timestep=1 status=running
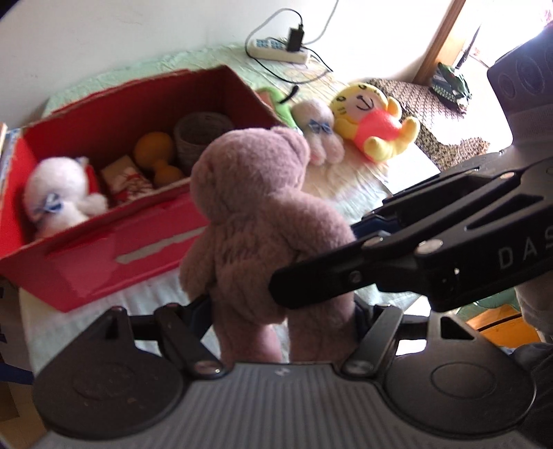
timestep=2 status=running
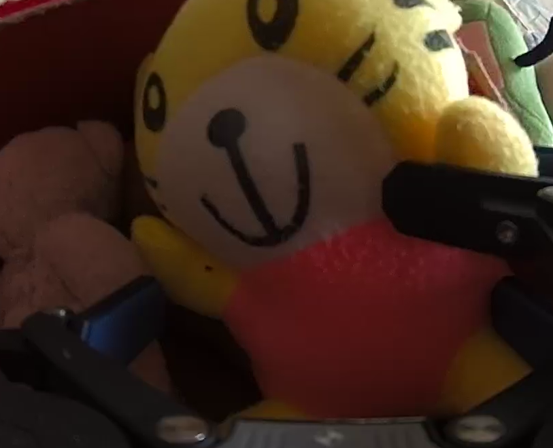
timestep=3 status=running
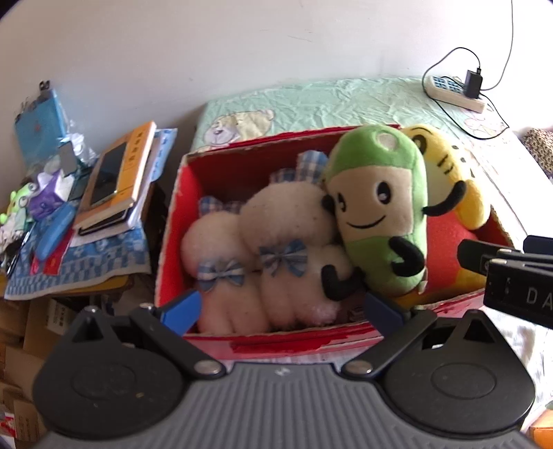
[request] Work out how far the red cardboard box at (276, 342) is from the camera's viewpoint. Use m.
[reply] 0.149 metres
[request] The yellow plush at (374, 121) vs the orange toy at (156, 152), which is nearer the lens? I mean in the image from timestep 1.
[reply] The orange toy
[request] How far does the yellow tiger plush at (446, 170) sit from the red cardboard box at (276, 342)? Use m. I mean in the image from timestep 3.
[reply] 0.181 metres
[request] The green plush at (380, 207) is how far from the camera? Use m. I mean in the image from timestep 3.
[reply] 0.153 metres
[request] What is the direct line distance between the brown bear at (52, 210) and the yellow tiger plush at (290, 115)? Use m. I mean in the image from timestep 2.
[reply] 0.099 metres
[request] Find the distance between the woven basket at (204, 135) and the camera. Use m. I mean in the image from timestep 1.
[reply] 0.353 metres
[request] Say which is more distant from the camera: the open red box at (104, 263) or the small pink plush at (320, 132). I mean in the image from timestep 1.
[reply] The small pink plush
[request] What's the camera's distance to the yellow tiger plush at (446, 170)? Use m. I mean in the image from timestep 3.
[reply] 0.174 metres
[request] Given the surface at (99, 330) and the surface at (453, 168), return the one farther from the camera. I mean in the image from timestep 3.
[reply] The surface at (453, 168)
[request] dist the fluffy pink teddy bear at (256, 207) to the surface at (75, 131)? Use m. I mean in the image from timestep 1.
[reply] 0.289 metres
